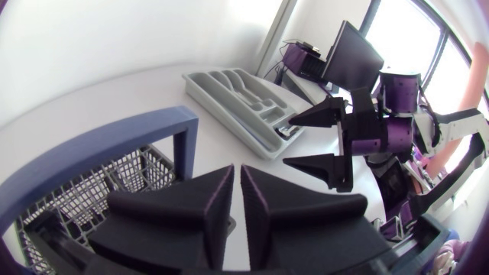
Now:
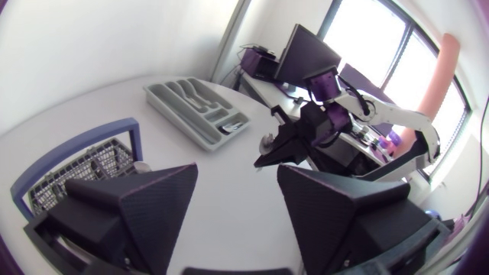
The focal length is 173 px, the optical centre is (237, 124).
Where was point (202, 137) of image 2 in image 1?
[258, 141]
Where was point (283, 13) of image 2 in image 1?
[322, 10]
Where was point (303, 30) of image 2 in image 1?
[350, 27]
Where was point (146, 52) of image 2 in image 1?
[185, 37]
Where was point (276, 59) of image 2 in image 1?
[322, 58]
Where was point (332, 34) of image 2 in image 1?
[372, 36]
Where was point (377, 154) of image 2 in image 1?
[414, 166]
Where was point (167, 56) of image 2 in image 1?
[208, 44]
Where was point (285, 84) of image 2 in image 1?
[328, 85]
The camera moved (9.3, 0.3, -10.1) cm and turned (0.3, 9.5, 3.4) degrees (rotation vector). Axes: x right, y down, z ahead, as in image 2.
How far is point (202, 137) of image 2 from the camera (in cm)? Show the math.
In image 1: (258, 141)
Lens distortion: small
Without the rotation = (258, 141) rotated by (-0.3, -9.5, -3.4) degrees = (230, 141)
Disparity in x = 230 - 202 = 28 px
Pixels from centre = 230 - 237 = -7 px
Depth = (focal length * move right - pixels from centre * move ahead) / disparity = (173 * 9.3 - (-7) * (-10.1)) / 28 = (1608.9 - 70.7) / 28 = 1538.2 / 28 = 54.9 cm
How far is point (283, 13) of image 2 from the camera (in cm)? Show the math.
In image 1: (322, 10)
Lens distortion: too large to triangulate
Depth by eye: about 181.9 cm
